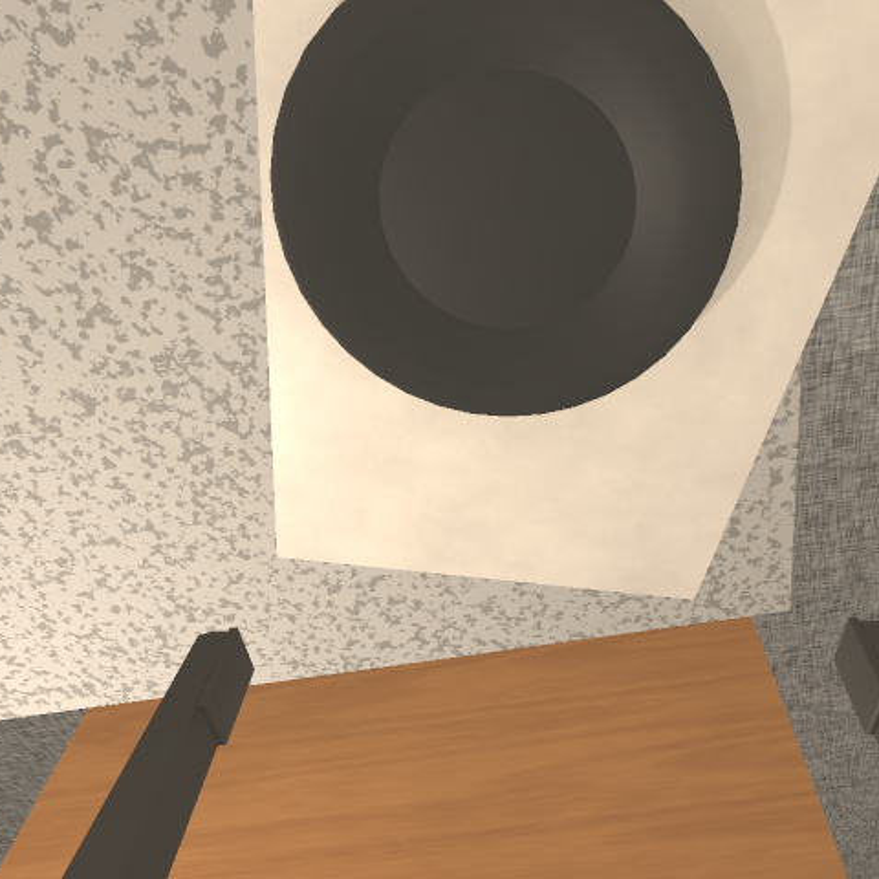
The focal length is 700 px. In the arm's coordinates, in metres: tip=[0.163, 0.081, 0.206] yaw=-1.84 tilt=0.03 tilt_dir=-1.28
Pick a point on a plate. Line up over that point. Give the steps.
Plate: pixel (506, 193)
Going straight down, the gripper lands at: (519, 191)
Offset right in the picture ≈ -0.006 m
Offset up in the picture ≈ -0.001 m
Picture right, in the arm's axes = (cos(yaw), sin(yaw)) = (cos(-1.84), sin(-1.84)) = (-0.266, -0.964)
Picture up, in the arm's axes = (-sin(yaw), cos(yaw)) = (0.964, -0.266)
Move = offset right * picture right + offset up * picture up = -0.006 * (-0.266, -0.964) + (-0.001) * (0.964, -0.266) = (0.001, 0.006) m
Target = tip + move = (0.163, 0.081) + (0.001, 0.006) = (0.164, 0.087) m
Distance to move = sqrt(0.001^2 + 0.006^2) = 0.006 m
Lined up already (within 0.02 m)? 0.006 < 0.02, so yes
